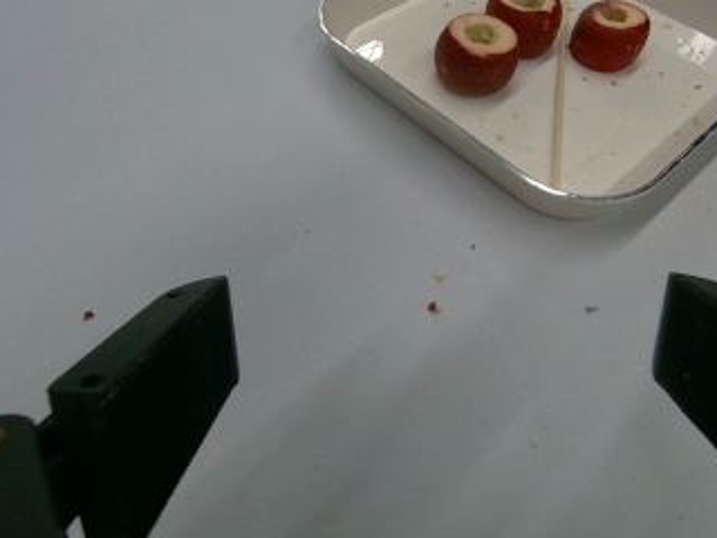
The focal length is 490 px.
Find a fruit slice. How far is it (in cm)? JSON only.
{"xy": [478, 43], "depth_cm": 17.6}
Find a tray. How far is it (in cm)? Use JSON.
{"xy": [644, 113], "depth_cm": 18.8}
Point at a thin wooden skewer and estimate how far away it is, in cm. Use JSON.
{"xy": [556, 160], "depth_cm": 17.4}
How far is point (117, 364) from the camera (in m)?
0.063
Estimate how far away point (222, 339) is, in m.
0.088
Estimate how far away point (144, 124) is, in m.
0.184
